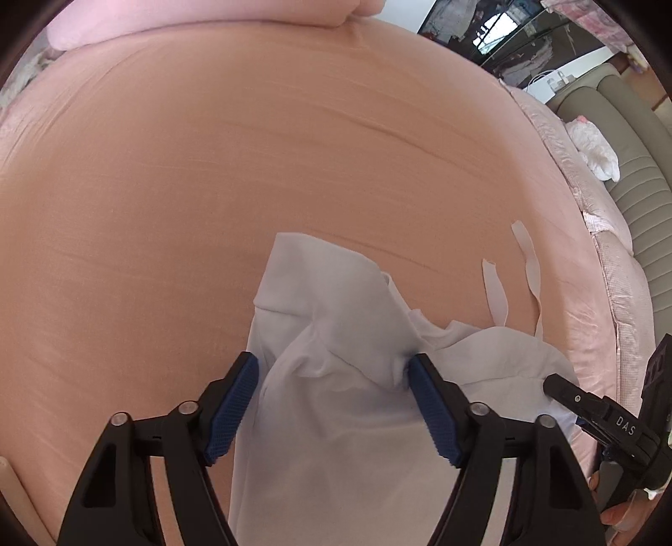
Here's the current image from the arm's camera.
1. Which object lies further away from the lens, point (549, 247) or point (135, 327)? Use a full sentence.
Between point (549, 247) and point (135, 327), the object deeper in the scene is point (549, 247).
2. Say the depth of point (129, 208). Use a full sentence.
The picture puts point (129, 208) at a depth of 13.7 cm.
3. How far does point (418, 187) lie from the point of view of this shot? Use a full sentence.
In camera coordinates, point (418, 187) has a depth of 21.2 cm.
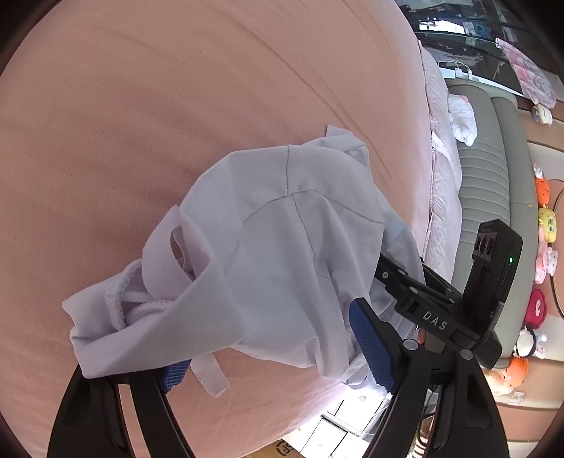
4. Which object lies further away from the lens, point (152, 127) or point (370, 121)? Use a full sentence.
Between point (152, 127) and point (370, 121), the object deeper in the scene is point (370, 121).
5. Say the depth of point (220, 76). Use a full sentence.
The picture puts point (220, 76) at a depth of 9.7 cm.
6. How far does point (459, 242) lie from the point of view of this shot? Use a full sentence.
In camera coordinates, point (459, 242) has a depth of 72.1 cm.
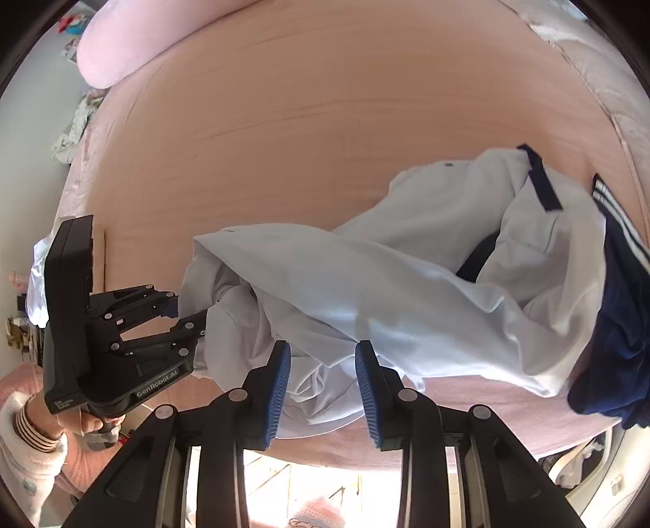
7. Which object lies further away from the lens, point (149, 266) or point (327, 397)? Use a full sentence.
Between point (149, 266) and point (327, 397), the object deeper in the scene is point (149, 266).
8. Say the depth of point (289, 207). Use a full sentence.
The picture puts point (289, 207) at a depth of 23.2 cm.
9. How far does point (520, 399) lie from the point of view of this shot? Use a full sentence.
In camera coordinates, point (520, 399) has a depth of 14.9 cm.
